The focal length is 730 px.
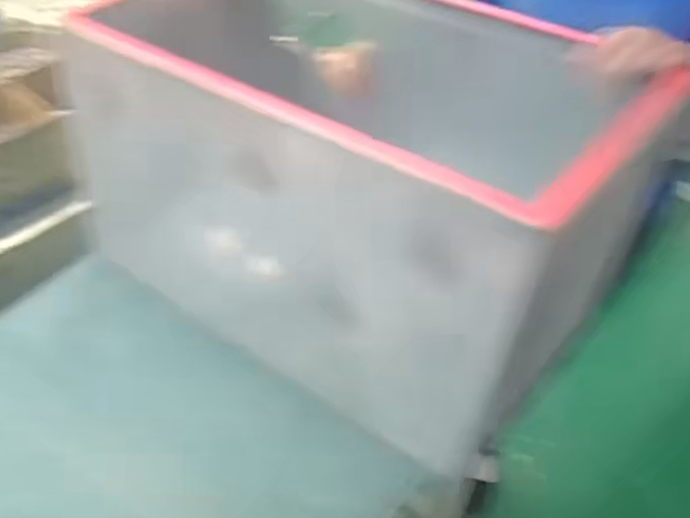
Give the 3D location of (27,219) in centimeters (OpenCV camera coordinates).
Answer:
(-42.0, -5.3, 92.5)

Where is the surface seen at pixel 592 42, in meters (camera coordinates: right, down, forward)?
(0.216, -0.190, 0.730)

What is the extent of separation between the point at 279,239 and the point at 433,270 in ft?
0.59

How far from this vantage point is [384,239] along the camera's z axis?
59.7cm

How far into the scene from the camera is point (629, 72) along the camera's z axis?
715mm

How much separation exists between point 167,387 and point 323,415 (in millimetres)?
203

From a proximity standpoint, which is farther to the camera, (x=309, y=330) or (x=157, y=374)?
(x=157, y=374)

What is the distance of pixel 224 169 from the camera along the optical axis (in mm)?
689

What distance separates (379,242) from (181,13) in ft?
1.64

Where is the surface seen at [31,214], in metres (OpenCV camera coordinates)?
(-0.412, -0.059, 0.921)

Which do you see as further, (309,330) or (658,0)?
(658,0)

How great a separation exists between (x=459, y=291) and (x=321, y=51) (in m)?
0.47

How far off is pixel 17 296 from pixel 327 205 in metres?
0.45

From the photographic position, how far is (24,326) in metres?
0.84

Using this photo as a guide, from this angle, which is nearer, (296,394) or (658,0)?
(296,394)

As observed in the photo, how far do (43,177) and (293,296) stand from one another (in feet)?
1.32

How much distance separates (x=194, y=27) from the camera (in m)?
0.96

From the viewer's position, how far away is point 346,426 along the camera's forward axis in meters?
0.75

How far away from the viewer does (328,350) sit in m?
0.73

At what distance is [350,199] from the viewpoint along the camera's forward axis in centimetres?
60.5

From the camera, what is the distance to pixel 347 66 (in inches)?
36.50
